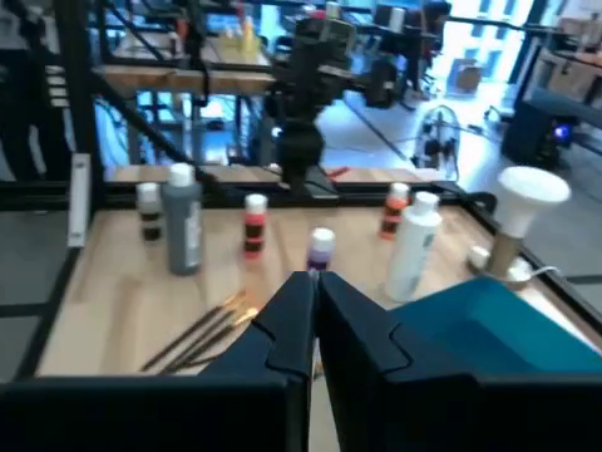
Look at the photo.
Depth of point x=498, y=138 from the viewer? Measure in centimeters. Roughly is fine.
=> 390 cm
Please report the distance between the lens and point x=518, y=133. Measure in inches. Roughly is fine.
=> 135 in
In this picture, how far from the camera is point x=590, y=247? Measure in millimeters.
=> 2455 mm
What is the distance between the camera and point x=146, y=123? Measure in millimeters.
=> 649 mm
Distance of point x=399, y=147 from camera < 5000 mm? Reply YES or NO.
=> YES
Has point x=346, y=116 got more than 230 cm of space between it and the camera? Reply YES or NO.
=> YES
